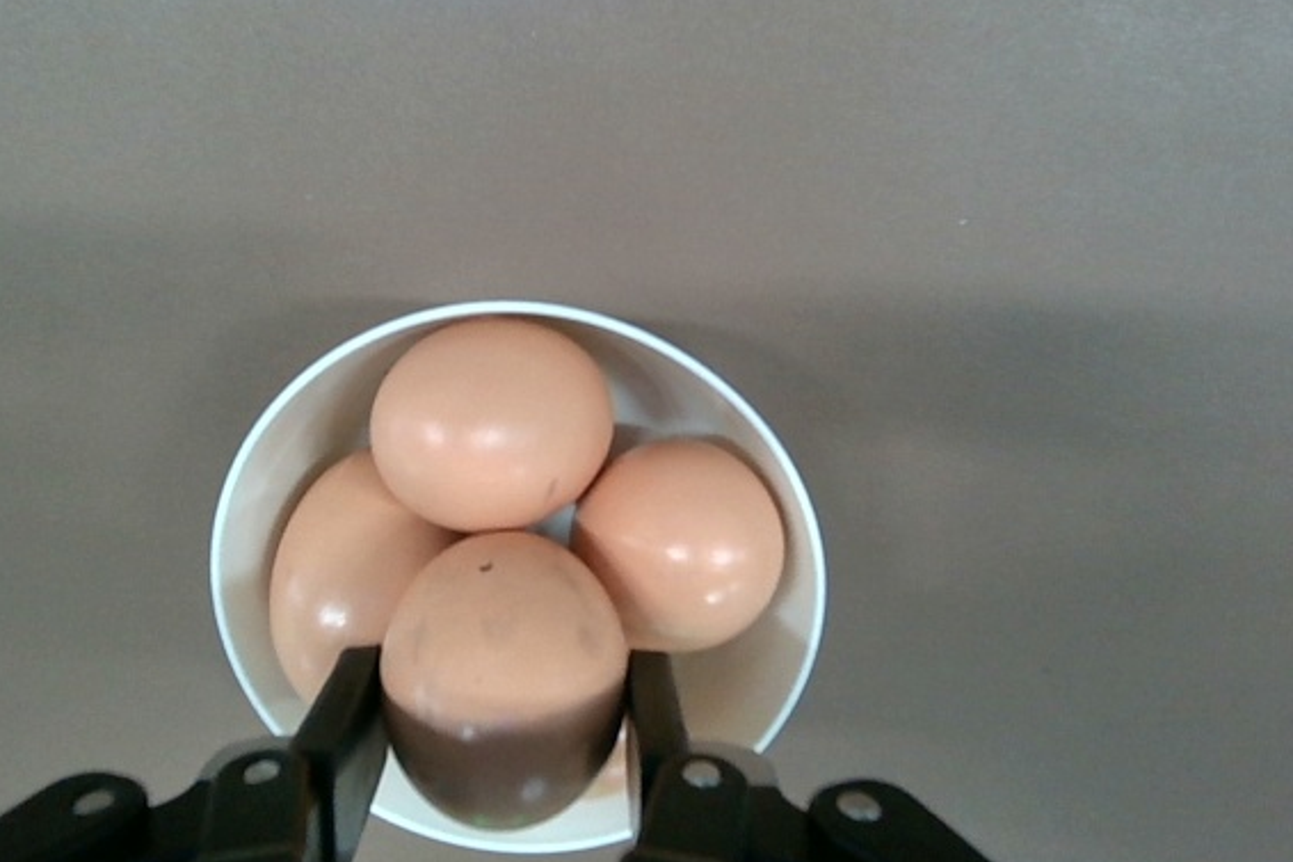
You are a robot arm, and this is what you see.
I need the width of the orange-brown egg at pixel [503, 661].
40 mm
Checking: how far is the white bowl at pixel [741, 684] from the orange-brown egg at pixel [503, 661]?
70 mm
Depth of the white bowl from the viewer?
190 mm
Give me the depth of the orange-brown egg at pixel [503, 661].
142 mm
